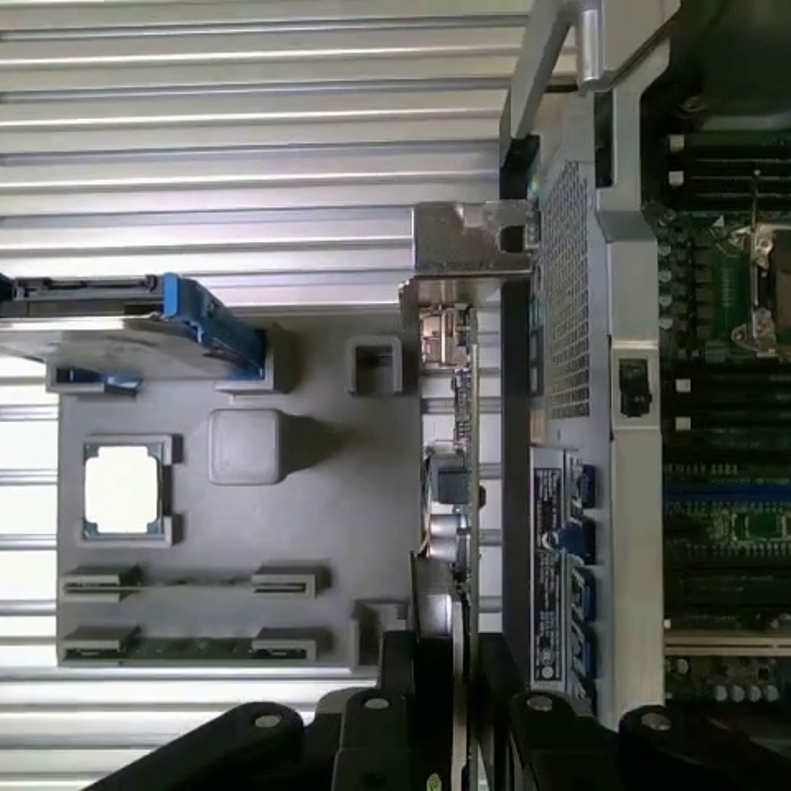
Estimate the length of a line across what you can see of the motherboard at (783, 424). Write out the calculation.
Physical size ≈ 31.8 cm
Opposite edges: (783, 135), (783, 702)
Apparent size = 702 - 135 = 567 px
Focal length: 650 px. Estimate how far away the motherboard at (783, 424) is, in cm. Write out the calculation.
Distance = focal length * physical size / apparent size = 650 * 31.8 / 567 = 36.5 cm
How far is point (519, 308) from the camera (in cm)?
37.1
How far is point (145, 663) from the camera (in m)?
0.361
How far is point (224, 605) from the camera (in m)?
0.378
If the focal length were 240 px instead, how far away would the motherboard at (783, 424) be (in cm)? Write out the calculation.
Distance = focal length * physical size / apparent size = 240 * 31.8 / 567 = 13.5 cm
